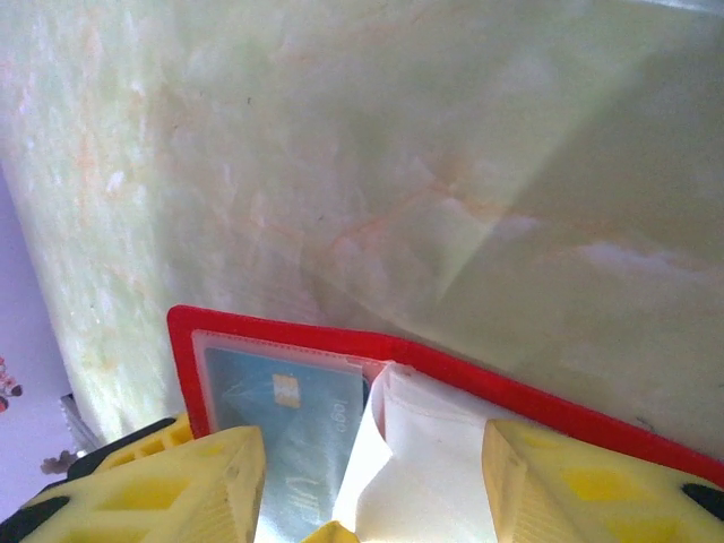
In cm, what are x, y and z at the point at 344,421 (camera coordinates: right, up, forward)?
(-0.6, -4.1, 12.1)

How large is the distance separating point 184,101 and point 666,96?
14.9cm

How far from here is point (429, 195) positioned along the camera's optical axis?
9.8 cm

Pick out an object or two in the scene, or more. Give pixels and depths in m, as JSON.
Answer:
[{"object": "blue card", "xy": [283, 421], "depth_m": 0.135}, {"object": "white pocket leaves", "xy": [453, 464], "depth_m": 0.100}]

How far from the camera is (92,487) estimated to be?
6.7 centimetres

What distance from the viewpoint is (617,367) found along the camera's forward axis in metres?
0.08

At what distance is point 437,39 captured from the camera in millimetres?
87

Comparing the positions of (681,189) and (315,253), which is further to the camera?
(315,253)

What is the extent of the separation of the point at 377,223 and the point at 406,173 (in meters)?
0.02

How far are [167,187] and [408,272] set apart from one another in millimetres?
128

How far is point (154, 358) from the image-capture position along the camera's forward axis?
25.9 cm

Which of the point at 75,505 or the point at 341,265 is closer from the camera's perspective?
the point at 75,505

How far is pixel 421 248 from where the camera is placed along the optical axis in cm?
10.4

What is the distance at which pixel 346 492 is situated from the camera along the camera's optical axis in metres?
0.12

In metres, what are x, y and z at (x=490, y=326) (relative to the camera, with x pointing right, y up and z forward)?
(0.027, -0.012, 0.097)

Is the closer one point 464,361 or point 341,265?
point 464,361

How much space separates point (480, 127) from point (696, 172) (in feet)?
0.12

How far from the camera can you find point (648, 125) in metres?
0.07
